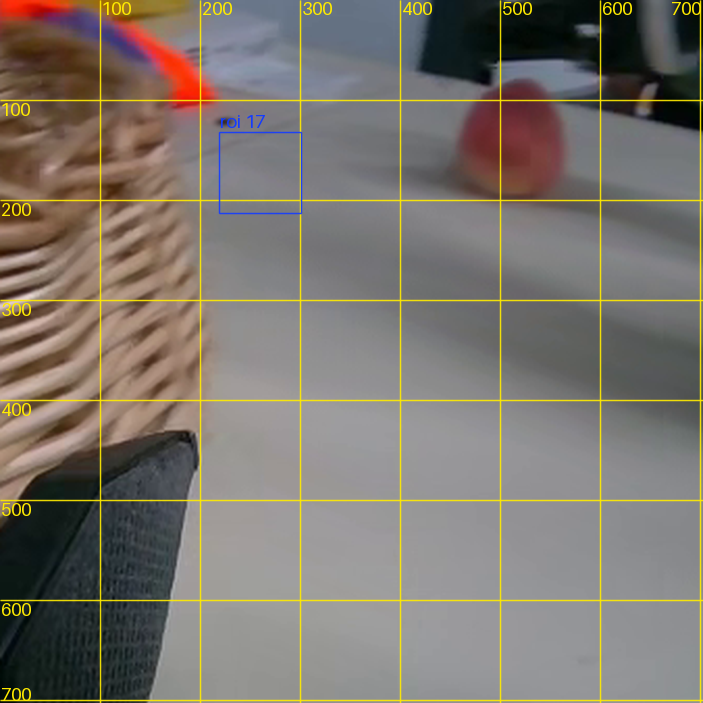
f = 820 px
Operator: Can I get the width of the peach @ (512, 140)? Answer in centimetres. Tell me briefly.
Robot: Around 6.4 centimeters, I'd say.
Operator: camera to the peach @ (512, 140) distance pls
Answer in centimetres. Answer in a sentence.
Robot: It's 48.7 centimeters away.
